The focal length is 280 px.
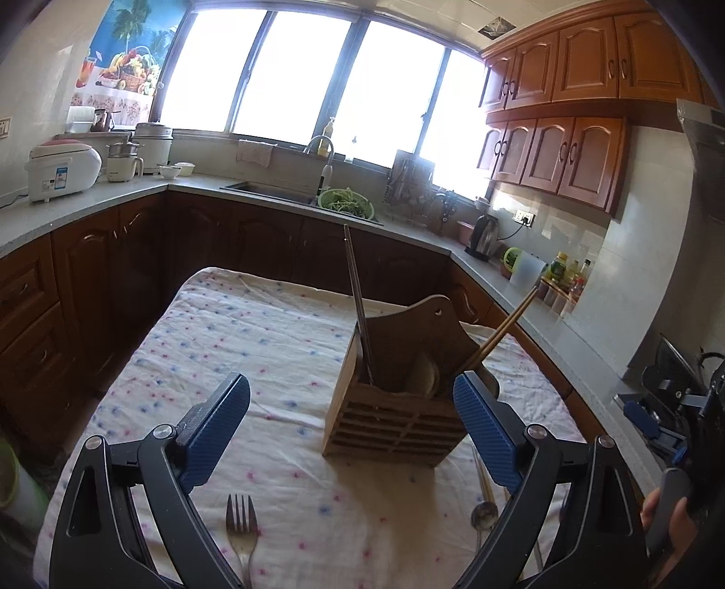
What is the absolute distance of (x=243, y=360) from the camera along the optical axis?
0.362 m

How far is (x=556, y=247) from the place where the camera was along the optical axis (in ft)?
3.861

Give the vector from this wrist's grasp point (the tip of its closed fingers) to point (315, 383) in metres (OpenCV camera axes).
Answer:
(-0.045, 0.083, 0.239)

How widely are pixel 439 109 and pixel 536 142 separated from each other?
33.80 inches

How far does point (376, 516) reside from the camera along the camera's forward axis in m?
0.214

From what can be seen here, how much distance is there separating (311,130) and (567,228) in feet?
5.572

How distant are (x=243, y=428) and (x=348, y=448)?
0.116m

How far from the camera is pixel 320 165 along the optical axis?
5.169ft

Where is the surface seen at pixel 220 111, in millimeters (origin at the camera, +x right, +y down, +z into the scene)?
(-916, -1326, 1521)

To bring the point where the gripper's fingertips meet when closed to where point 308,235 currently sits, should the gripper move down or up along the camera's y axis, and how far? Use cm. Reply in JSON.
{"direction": "up", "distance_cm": 31.4}

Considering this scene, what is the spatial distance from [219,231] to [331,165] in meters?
0.820

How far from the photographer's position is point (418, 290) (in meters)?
1.389

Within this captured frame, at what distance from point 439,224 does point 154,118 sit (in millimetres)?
2228

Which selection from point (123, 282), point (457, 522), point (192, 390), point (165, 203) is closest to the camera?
point (457, 522)

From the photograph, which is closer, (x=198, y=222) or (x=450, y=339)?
(x=450, y=339)

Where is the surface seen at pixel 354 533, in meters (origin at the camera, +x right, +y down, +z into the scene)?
(0.005, 0.221, 0.193)

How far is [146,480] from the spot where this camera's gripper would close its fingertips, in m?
0.100

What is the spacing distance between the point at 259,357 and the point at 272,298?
16.5cm

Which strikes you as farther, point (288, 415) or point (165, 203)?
point (165, 203)

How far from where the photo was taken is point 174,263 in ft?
4.064

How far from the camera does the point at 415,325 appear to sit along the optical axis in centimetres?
26.9

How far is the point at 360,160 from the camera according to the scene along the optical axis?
5.583 feet

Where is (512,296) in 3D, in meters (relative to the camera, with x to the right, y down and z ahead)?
(0.590, -0.003, 0.888)

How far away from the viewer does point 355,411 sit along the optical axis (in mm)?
236

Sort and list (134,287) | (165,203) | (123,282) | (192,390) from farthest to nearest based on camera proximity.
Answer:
(165,203), (134,287), (123,282), (192,390)

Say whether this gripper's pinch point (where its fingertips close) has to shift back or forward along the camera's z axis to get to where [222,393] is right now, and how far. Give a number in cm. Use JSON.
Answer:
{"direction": "back", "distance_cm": 4.3}

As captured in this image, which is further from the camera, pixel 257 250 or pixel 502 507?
pixel 257 250
